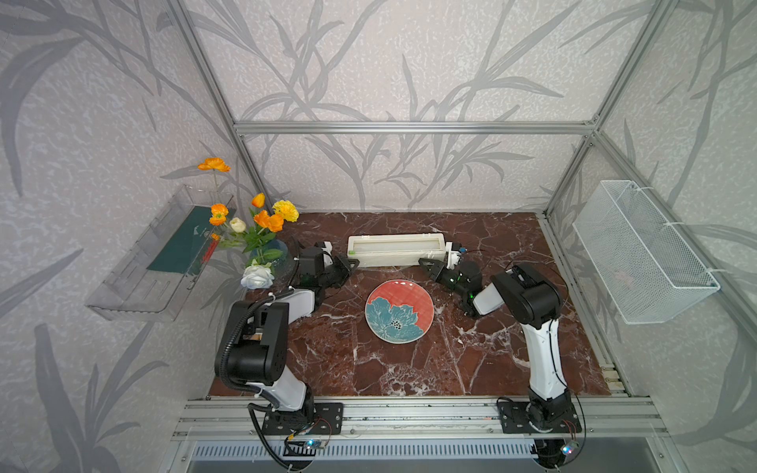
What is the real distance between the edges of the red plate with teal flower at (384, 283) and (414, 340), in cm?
20.8
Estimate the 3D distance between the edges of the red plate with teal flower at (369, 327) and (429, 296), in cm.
21.7
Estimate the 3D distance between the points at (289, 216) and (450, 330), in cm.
59.9
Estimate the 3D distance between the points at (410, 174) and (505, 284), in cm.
64.0
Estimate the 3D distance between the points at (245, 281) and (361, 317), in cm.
36.7
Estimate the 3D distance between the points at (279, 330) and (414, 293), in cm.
55.0
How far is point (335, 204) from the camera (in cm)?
124.7
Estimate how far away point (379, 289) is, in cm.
97.7
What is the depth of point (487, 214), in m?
1.230
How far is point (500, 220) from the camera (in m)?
1.204
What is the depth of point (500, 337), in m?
0.895
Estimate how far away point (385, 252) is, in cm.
101.4
